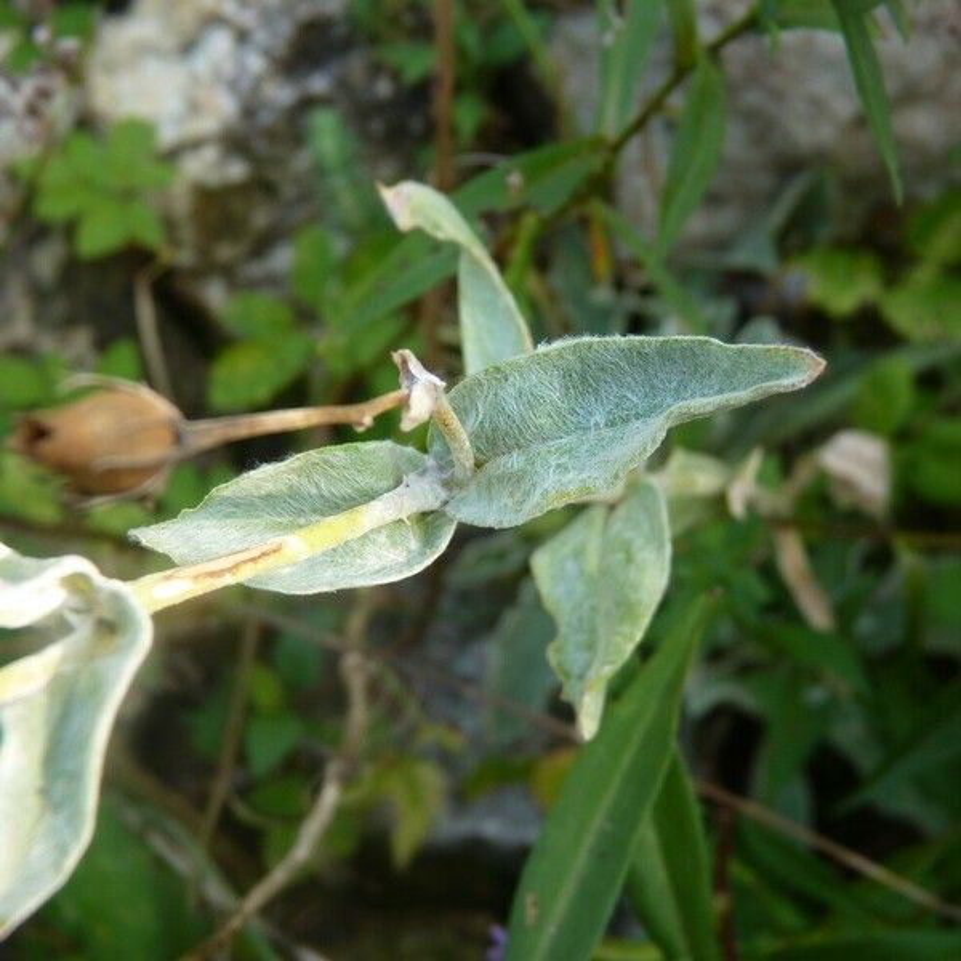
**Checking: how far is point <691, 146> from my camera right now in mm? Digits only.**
320

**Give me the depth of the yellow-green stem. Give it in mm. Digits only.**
209

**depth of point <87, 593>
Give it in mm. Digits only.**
204

